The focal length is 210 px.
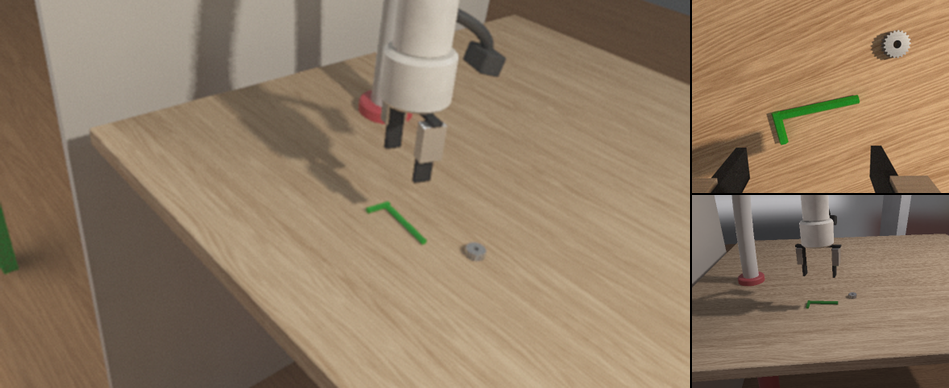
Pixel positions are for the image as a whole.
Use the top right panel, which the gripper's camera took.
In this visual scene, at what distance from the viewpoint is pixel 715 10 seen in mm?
189

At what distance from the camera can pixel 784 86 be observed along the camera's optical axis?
207 millimetres

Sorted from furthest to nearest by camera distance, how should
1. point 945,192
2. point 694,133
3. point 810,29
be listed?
point 945,192
point 694,133
point 810,29

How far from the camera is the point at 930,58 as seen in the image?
0.205 meters

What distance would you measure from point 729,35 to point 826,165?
0.538 feet

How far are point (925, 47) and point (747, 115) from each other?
7.38 inches

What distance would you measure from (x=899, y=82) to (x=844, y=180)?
0.122m

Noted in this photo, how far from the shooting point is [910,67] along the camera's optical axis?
0.206 metres

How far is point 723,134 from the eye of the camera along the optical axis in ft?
0.713

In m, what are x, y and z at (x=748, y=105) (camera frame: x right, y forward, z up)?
(-0.072, 0.211, -0.009)

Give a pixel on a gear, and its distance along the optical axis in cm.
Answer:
[900, 45], 19.2 cm

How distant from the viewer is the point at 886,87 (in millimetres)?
211

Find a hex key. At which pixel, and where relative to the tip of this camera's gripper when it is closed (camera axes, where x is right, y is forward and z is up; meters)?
[808,110], offset (-0.005, 0.076, 0.026)

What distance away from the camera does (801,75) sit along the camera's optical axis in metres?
0.205

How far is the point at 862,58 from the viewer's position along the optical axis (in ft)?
0.666

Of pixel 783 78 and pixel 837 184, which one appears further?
pixel 837 184

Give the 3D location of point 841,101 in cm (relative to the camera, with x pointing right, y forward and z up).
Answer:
(2.1, 20.5, -0.4)

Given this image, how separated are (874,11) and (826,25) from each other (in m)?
0.046

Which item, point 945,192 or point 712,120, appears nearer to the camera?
point 712,120
